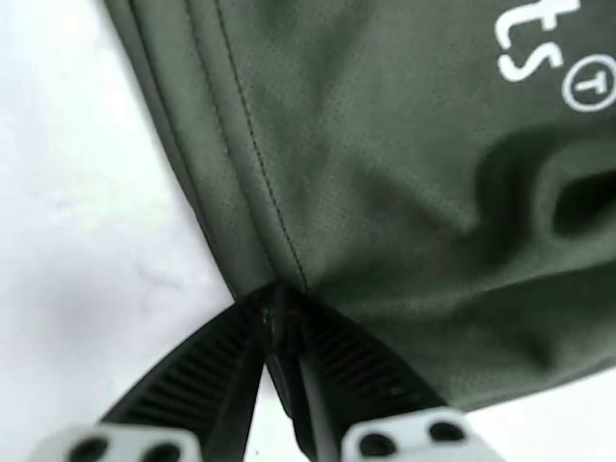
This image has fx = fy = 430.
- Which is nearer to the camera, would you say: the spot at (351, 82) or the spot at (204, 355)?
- The spot at (204, 355).
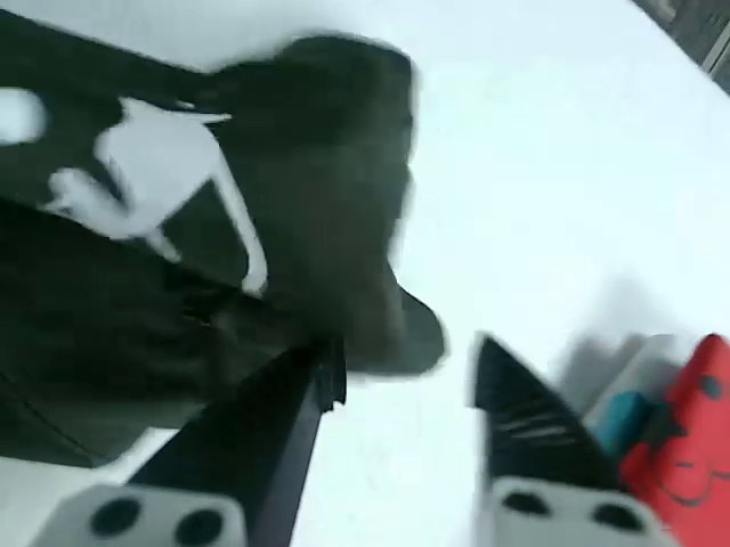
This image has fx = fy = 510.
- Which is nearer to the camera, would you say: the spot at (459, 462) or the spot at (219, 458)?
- The spot at (219, 458).
